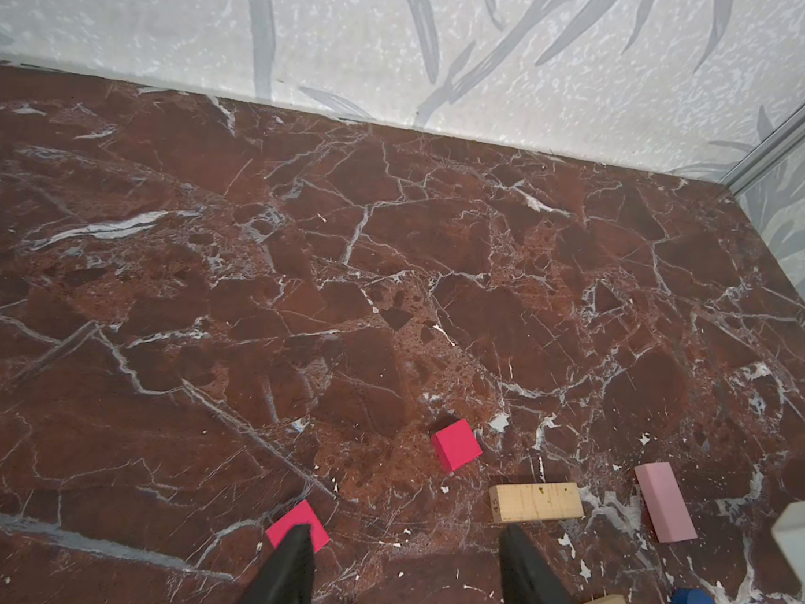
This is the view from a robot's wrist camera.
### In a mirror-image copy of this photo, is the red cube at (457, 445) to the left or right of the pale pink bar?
right

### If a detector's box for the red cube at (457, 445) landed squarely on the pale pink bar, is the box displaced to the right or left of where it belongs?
right

